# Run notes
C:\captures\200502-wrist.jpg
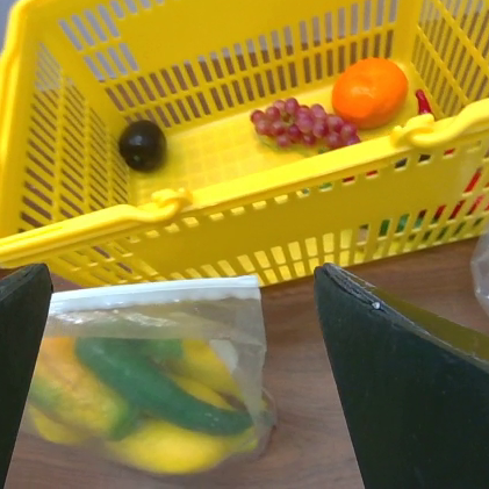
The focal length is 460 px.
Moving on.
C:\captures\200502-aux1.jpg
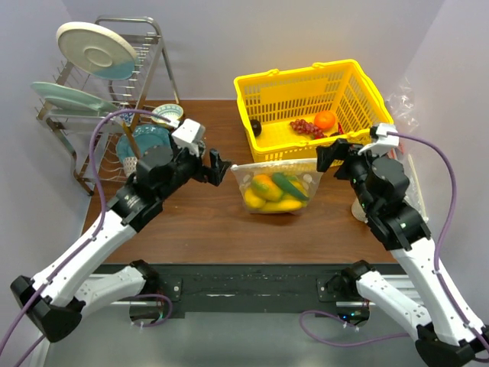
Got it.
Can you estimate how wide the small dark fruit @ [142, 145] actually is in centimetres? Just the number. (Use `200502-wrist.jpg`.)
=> 6.0
